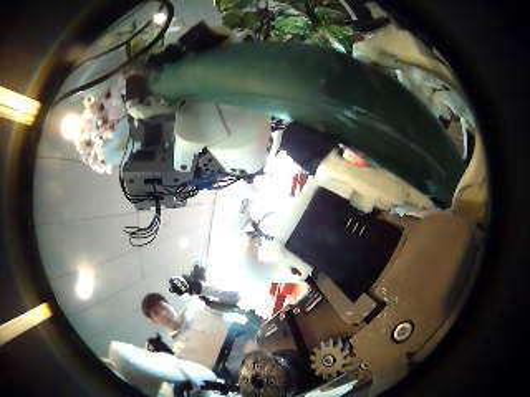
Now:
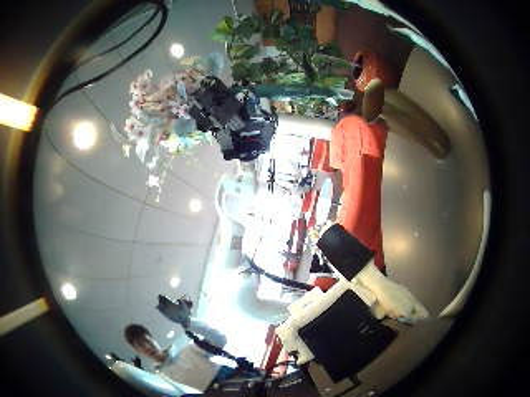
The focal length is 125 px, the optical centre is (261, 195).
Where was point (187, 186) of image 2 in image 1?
hidden
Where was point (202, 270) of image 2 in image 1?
[210, 228]
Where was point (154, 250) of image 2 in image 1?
[161, 215]
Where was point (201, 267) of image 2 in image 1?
[208, 225]
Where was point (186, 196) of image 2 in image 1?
hidden
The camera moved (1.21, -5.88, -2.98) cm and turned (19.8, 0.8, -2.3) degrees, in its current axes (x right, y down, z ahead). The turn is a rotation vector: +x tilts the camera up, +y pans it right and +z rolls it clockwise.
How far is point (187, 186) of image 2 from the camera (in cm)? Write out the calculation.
Same point in image 1: hidden, so can't triangulate
Estimated depth ≈ 203.2 cm
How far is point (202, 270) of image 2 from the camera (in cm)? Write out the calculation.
Same point in image 1: (210, 228)
Lens distortion: too large to triangulate
Estimated depth ≈ 268.7 cm
